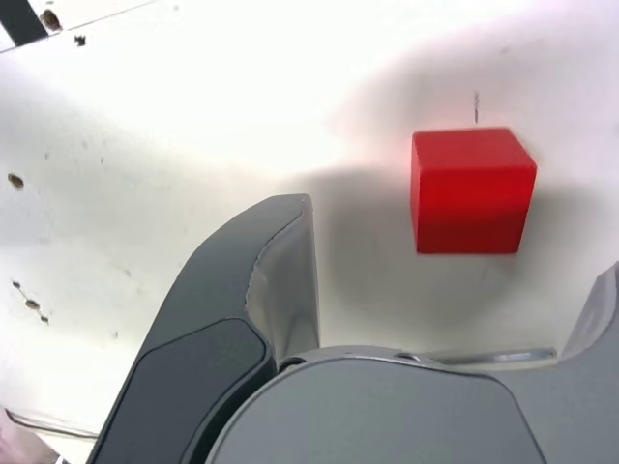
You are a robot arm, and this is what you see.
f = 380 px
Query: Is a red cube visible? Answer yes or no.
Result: Yes.
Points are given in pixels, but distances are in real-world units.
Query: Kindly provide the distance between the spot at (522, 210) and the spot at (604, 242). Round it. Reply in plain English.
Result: The estimated distance from the spot at (604, 242) to the spot at (522, 210) is 0.09 metres.
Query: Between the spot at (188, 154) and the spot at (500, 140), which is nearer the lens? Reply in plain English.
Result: In the comparison between the spot at (500, 140) and the spot at (188, 154), the closer to the camera is the spot at (500, 140).
